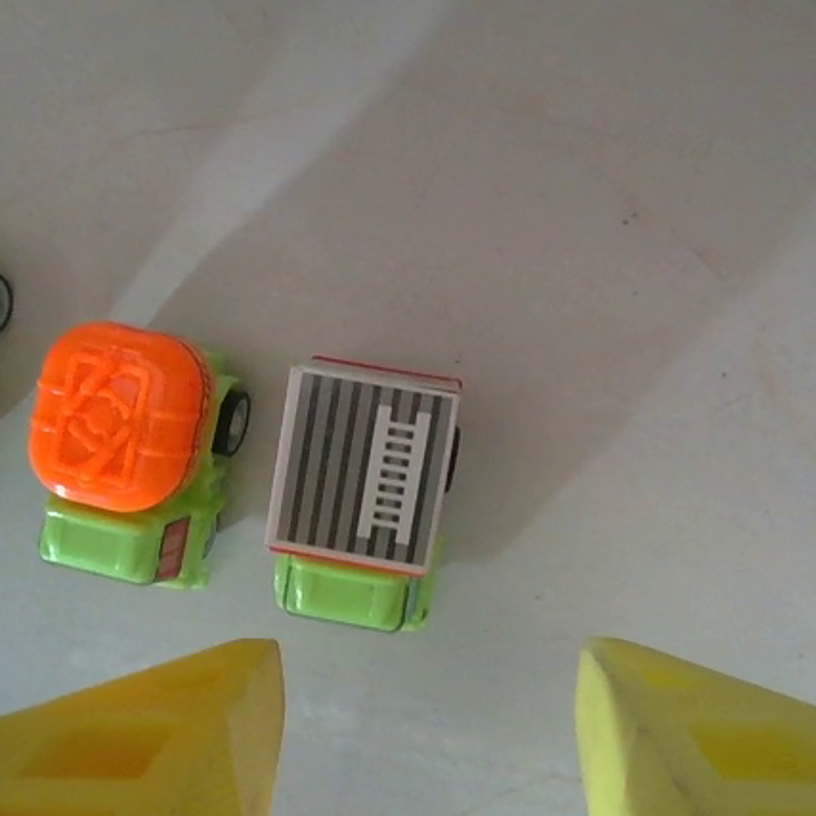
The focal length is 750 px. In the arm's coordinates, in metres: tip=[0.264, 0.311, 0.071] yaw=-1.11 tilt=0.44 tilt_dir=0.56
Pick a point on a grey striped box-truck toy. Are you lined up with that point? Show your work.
Grey striped box-truck toy: pixel (367, 436)
Spot straight below the gripper: (441, 582)
Gap right in the picture ≈ -0.010 m
Gap up in the picture ≈ 0.029 m
Picture right, in the arm's axes = (cos(yaw), sin(yaw)) = (cos(-1.11), sin(-1.11)) = (0.445, -0.896)
Picture up, in the arm's axes = (-sin(yaw), cos(yaw)) = (0.896, 0.445)
Move = gap right · picture right + gap up · picture up = -0.010 · (0.445, -0.896) + 0.029 · (0.896, 0.445) = (0.022, 0.022) m
New position = tip + move = (0.264, 0.311) + (0.022, 0.022) = (0.286, 0.333) m
Distance to move = √(0.022² + 0.022²) = 0.031 m
Lined up (within 0.02 m)? 0.031 ≥ 0.02, so no
